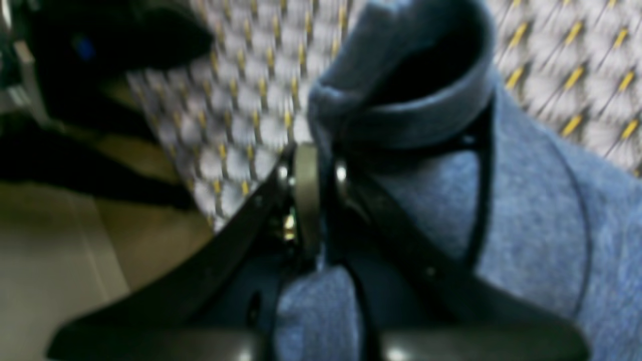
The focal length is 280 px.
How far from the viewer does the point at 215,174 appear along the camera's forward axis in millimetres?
215

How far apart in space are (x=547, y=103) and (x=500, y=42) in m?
0.045

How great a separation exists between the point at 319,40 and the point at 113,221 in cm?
147.9

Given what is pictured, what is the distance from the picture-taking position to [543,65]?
15.1 centimetres

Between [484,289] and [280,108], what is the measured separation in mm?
179

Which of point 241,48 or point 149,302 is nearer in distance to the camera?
point 149,302

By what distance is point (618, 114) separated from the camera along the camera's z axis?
13.5 cm

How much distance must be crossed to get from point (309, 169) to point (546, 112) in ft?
0.457

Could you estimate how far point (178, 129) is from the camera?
0.234 meters

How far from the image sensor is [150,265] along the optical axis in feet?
3.844

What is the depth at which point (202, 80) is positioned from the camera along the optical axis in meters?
0.232

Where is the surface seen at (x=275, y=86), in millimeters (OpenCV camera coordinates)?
(-35, -71, 208)

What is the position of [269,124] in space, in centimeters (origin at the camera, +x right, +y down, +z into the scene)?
(-4.0, -4.3, 20.5)

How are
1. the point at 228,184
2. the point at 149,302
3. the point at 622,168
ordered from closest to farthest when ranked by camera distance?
1. the point at 149,302
2. the point at 622,168
3. the point at 228,184

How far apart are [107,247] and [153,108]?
51.36 inches

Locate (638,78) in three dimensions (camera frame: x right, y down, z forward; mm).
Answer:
(160, -52, 135)

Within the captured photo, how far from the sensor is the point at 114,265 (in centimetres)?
118.9

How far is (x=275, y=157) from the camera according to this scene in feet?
0.653

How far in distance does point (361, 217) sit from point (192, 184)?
0.184 meters

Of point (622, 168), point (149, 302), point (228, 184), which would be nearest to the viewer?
point (149, 302)

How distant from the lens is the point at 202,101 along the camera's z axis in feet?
0.753

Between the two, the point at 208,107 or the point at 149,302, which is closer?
the point at 149,302

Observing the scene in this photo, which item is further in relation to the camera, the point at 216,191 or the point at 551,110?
the point at 216,191
